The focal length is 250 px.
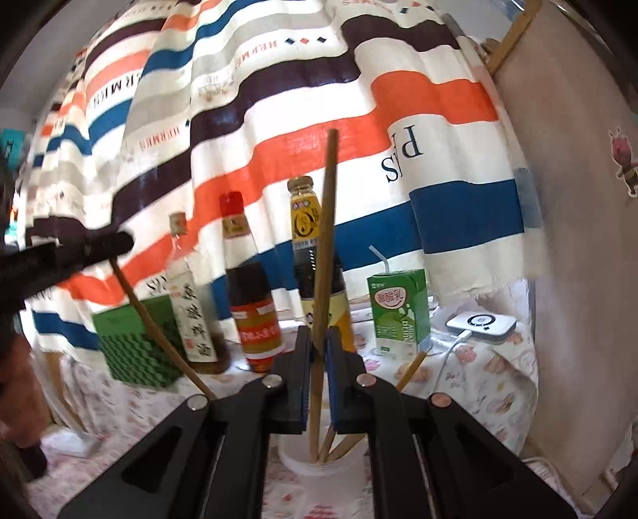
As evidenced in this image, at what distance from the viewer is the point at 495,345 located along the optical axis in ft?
0.762

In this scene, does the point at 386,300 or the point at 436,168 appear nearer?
the point at 436,168

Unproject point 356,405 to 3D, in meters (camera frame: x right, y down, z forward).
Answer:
(0.013, 0.045, 0.071)

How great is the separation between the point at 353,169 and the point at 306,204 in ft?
0.283

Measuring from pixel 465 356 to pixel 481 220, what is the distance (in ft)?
0.524

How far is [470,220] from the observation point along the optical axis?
197 millimetres

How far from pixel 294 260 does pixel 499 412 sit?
0.378 metres

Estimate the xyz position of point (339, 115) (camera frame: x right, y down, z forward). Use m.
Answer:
(0.031, -0.214, 0.290)

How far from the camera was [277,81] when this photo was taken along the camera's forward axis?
27.5cm

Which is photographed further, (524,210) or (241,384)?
(241,384)

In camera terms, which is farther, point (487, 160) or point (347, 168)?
point (347, 168)

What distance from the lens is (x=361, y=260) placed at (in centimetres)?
32.5

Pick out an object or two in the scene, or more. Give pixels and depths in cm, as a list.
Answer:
- straw [385, 264]: 30.6 cm
- cup [318, 468]: 17.4 cm

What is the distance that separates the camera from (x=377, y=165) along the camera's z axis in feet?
0.993

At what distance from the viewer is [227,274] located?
319mm

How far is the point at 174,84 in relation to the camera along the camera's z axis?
326mm

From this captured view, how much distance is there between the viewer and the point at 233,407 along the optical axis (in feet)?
0.220

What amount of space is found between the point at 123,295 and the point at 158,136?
0.321 meters
